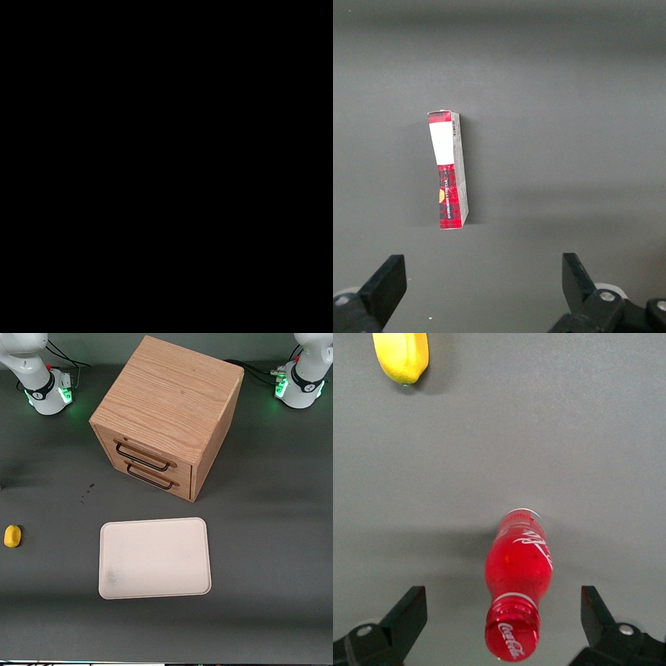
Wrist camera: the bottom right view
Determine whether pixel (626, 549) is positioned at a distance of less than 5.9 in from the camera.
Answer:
no
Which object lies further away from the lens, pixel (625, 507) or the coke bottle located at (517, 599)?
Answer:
pixel (625, 507)
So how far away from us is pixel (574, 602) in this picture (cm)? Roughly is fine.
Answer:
32
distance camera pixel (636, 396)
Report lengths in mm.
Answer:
273
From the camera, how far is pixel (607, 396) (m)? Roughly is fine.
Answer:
0.28
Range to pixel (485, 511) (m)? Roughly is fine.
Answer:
0.31
